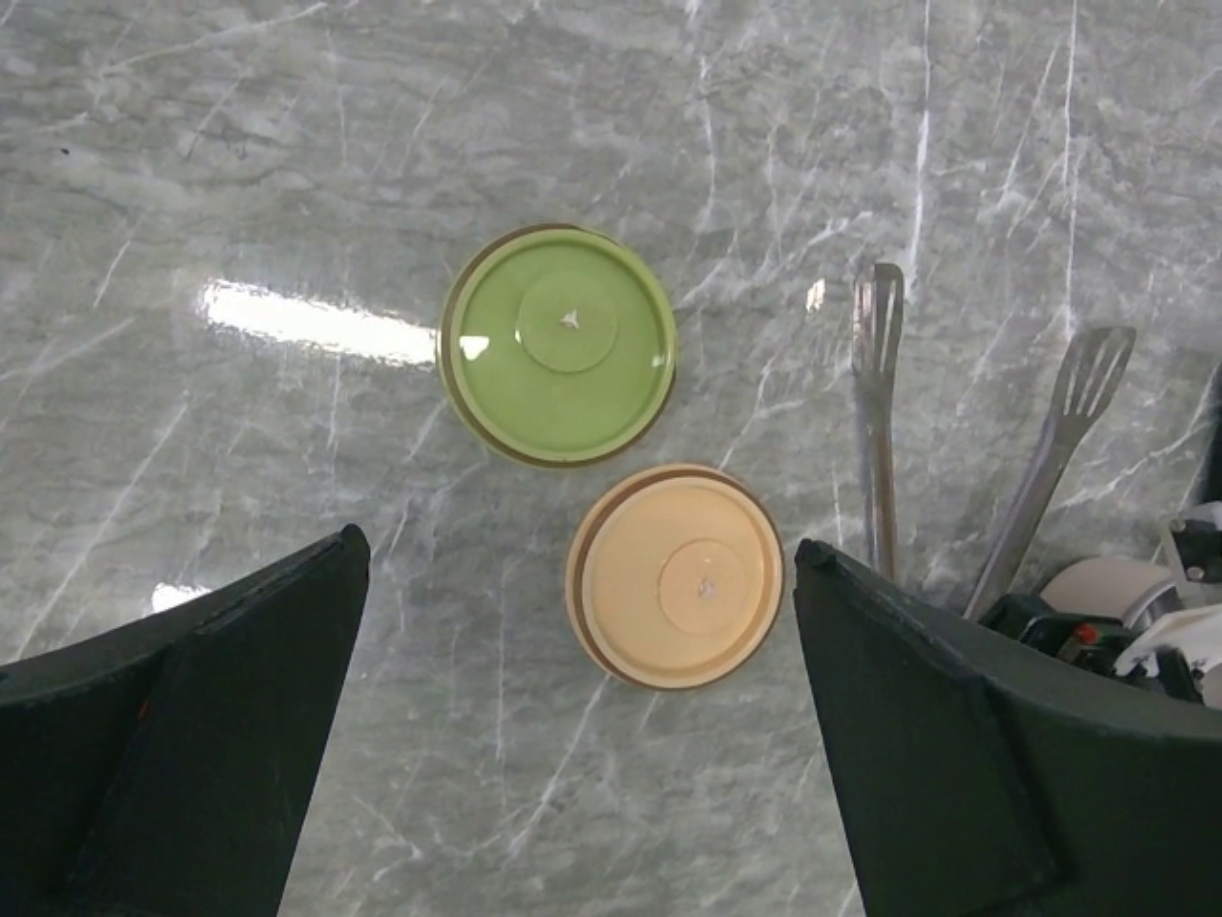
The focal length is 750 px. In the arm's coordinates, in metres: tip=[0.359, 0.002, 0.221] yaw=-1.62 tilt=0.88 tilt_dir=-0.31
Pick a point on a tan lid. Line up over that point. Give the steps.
Tan lid: pixel (676, 572)
Going straight down, the gripper lands at: (464, 483)
Offset right in the image: about 0.102 m
Offset up in the image: about -0.043 m
Image right, in the arm's axes = (cos(yaw), sin(yaw)) = (cos(-1.62), sin(-1.62)) = (-0.049, -0.999)
Image up, in the arm's axes = (-sin(yaw), cos(yaw)) = (0.999, -0.049)
Move = offset right * image right + offset up * image up = 0.102 * (-0.049, -0.999) + (-0.043) * (0.999, -0.049) = (-0.048, -0.100) m
New position = tip + move = (0.359, 0.002) + (-0.048, -0.100) = (0.311, -0.098) m
Distance to move = sqrt((-0.048)^2 + (-0.100)^2) = 0.111 m
Lined up already (within 0.02 m)? 0.111 >= 0.02, so no
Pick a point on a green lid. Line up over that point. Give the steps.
Green lid: pixel (558, 335)
Going straight down, the gripper lands at: (464, 483)
Offset right in the image: about 0.041 m
Offset up in the image: about 0.069 m
Image right, in the arm's axes = (cos(yaw), sin(yaw)) = (cos(-1.62), sin(-1.62)) = (-0.049, -0.999)
Image up, in the arm's axes = (-sin(yaw), cos(yaw)) = (0.999, -0.049)
Move = offset right * image right + offset up * image up = 0.041 * (-0.049, -0.999) + 0.069 * (0.999, -0.049) = (0.067, -0.044) m
New position = tip + move = (0.359, 0.002) + (0.067, -0.044) = (0.426, -0.042) m
Distance to move = sqrt(0.067^2 + (-0.044)^2) = 0.080 m
Lined up already (within 0.02 m)? 0.080 >= 0.02, so no
